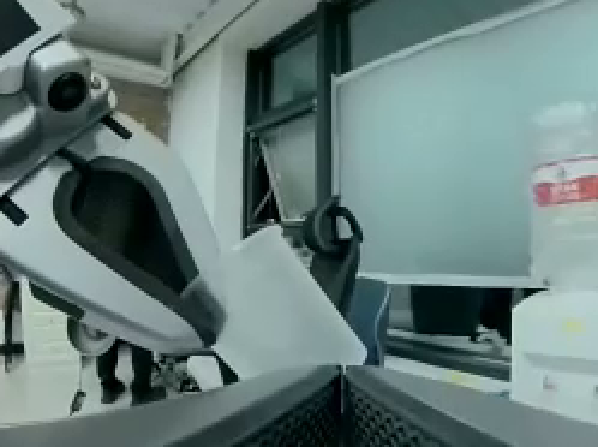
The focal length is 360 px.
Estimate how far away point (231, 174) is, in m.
2.789
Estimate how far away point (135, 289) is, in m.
0.125
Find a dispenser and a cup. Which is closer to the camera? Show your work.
Dispenser: pixel (584, 342), depth ≈ 65.8 cm
Cup: pixel (277, 304), depth ≈ 15.1 cm
Depths: 15.1 < 65.8
Answer: cup
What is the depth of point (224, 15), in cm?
260.8
